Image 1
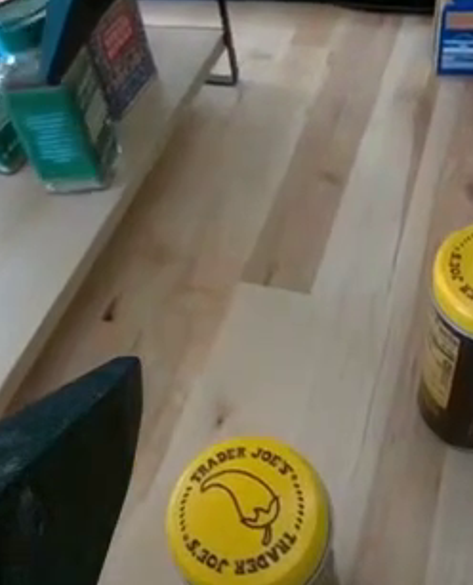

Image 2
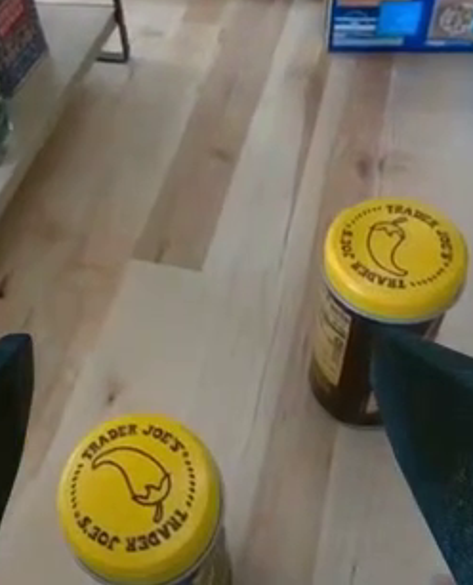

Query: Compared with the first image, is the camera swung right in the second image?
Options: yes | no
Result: yes
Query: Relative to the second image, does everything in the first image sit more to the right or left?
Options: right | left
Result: right
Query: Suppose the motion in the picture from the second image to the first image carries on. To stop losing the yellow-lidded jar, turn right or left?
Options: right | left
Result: right
